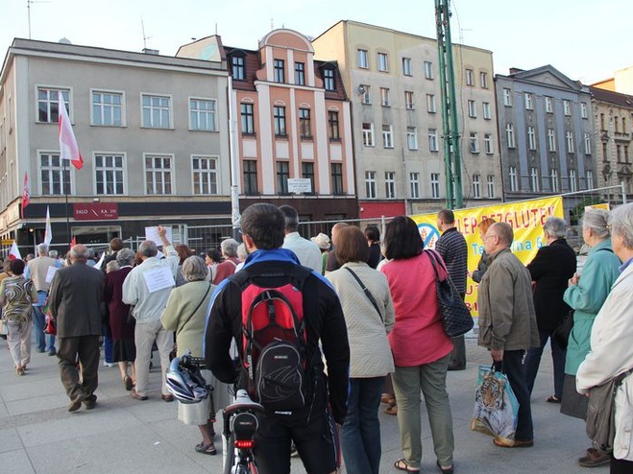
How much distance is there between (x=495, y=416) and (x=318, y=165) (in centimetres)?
3037

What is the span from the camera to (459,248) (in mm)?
6568

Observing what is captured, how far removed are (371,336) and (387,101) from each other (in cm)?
3566

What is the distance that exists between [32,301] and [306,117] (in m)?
26.6

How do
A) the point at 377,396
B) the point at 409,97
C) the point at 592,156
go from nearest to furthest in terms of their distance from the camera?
the point at 377,396
the point at 409,97
the point at 592,156

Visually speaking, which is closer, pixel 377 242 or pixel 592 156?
pixel 377 242

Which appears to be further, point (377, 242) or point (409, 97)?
point (409, 97)

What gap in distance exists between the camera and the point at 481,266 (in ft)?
21.4

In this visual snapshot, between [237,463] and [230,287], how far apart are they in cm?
82

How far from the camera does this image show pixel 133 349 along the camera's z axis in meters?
7.68

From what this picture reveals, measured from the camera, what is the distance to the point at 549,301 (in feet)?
17.6

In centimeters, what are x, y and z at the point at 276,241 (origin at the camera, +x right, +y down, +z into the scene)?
(-20, 2, 290)

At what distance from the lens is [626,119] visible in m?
51.4

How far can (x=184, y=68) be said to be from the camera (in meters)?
30.6

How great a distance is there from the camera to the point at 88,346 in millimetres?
6887

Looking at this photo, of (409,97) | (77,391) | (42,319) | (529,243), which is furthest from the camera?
(409,97)

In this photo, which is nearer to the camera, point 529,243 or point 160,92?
point 529,243

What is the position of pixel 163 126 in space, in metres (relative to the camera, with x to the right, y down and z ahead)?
(-7.95, -5.78, 30.17)

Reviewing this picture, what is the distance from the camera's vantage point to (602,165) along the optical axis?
4934 cm

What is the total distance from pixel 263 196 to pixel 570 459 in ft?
94.1

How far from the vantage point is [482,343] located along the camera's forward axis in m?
4.72

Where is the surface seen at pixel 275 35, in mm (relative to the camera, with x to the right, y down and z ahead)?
(-2410, -11825, 33772)

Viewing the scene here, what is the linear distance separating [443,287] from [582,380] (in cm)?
161
